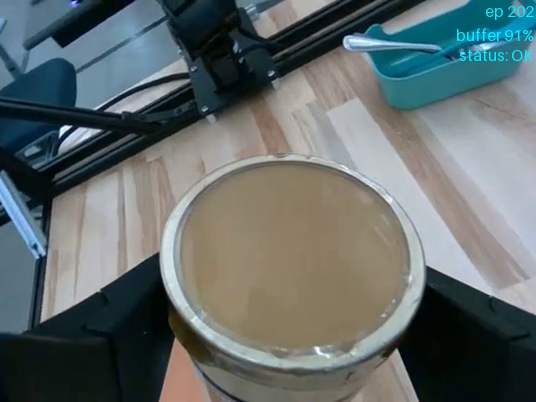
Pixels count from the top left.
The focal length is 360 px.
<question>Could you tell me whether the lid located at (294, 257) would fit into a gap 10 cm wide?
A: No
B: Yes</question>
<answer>B</answer>
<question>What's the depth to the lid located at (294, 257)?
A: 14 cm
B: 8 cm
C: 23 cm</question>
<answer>B</answer>
